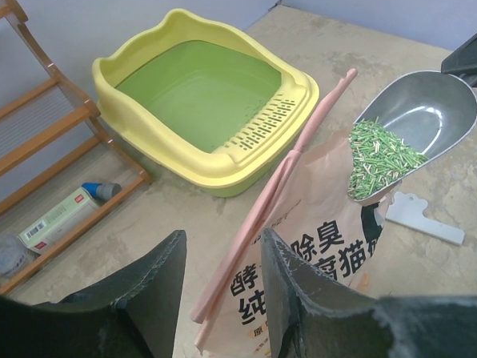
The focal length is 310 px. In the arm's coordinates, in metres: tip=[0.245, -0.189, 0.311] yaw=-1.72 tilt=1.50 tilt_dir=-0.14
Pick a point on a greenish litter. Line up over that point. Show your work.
Greenish litter: pixel (384, 159)
Where the gripper would land: (272, 351)
Error right in the picture: about 0.123 m
Error up in the picture: about 0.111 m
Picture right, in the arm's axes = (cos(yaw), sin(yaw)) = (cos(-1.72), sin(-1.72)) = (-0.149, -0.989)
Picture up, in the arm's axes = (-sin(yaw), cos(yaw)) = (0.989, -0.149)
Move = error right * picture right + error up * picture up = 0.123 * (-0.149, -0.989) + 0.111 * (0.989, -0.149) = (0.091, -0.138) m
New position = tip + move = (0.245, -0.189) + (0.091, -0.138) = (0.336, -0.327) m
Distance to move = sqrt(0.091^2 + (-0.138)^2) = 0.165 m
Already lined up (within 0.02 m)? 0.165 >= 0.02, so no
